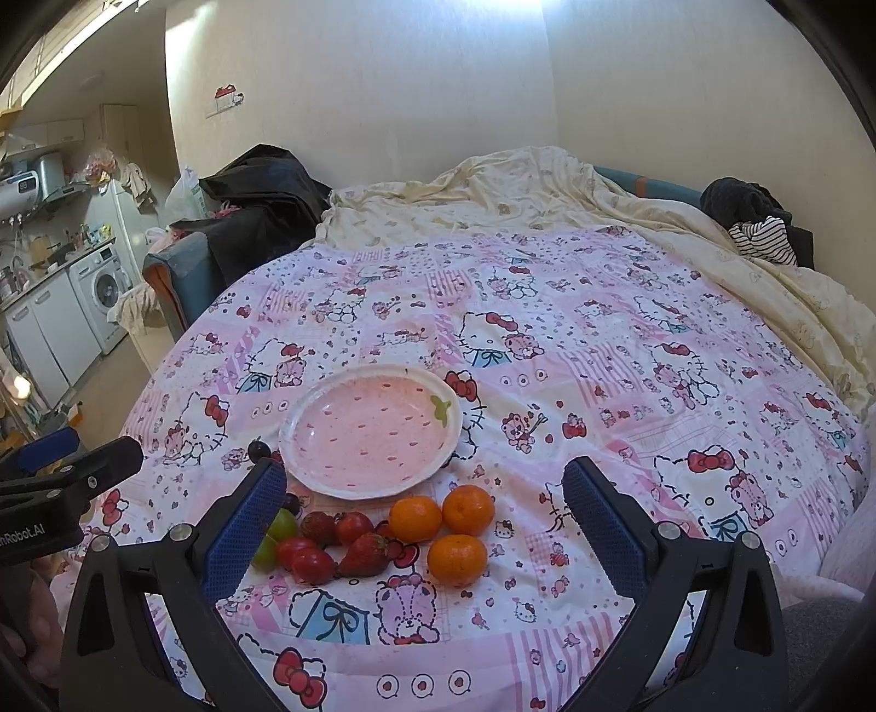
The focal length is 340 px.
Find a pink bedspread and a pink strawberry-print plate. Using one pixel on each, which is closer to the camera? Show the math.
Pink bedspread: at (573, 344), depth ≈ 43.1 cm
Pink strawberry-print plate: at (372, 431), depth ≈ 37.2 cm
Compare the depths: 37.2 < 43.1
Answer: pink strawberry-print plate
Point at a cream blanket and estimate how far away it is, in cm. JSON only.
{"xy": [521, 189], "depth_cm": 127.4}
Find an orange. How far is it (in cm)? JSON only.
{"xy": [470, 510], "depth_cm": 24.9}
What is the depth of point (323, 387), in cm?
40.8
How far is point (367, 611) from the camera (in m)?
0.191
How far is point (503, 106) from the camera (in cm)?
133.1
